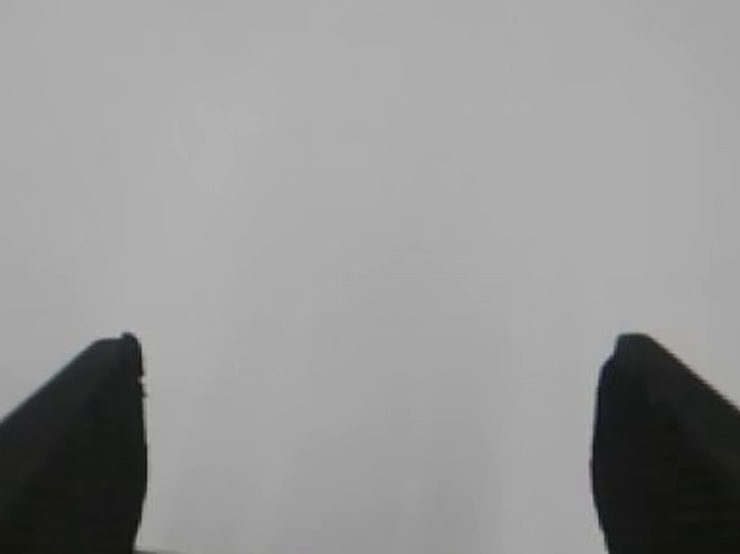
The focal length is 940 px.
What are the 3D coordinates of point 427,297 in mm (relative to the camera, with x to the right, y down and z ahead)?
(23, 8, 387)

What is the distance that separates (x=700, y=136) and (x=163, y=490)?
0.953 ft

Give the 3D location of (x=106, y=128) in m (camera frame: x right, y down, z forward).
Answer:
(-0.116, -0.065, 0.410)

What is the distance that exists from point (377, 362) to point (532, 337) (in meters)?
0.064

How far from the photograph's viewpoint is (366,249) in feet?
1.295

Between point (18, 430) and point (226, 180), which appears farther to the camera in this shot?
point (226, 180)

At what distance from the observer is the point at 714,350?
389 mm

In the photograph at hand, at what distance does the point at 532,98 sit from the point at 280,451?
20.9cm

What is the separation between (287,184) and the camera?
1.334 feet

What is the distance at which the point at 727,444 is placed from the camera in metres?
0.091

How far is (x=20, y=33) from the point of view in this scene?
1.415 ft

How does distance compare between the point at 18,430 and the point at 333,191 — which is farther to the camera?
the point at 333,191

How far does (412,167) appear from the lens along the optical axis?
16.48 inches

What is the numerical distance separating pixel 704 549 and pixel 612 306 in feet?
1.023

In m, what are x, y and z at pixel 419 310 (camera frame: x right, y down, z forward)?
(0.020, 0.013, 0.383)

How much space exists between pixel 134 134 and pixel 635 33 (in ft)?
0.847

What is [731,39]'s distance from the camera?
18.94 inches

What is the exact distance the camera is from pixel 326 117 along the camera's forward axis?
0.427 metres

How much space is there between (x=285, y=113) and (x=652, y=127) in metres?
0.176

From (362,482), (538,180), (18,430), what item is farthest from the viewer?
(538,180)

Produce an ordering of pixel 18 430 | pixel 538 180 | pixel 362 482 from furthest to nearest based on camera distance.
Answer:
pixel 538 180, pixel 362 482, pixel 18 430

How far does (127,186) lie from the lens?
397 millimetres

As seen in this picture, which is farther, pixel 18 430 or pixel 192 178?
pixel 192 178
